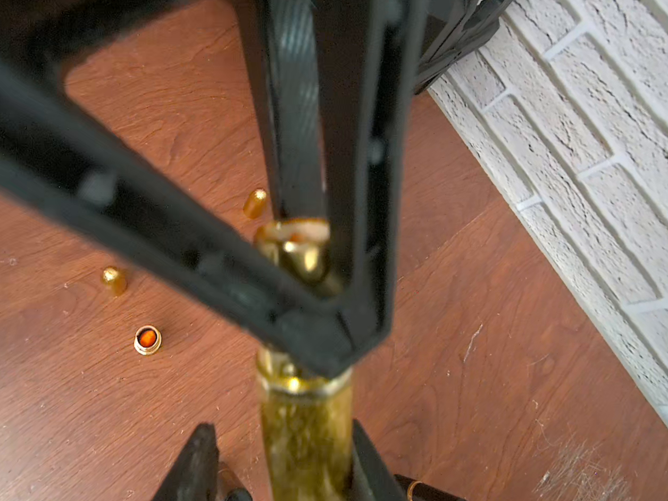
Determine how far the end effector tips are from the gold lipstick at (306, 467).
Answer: ~2.4 cm.
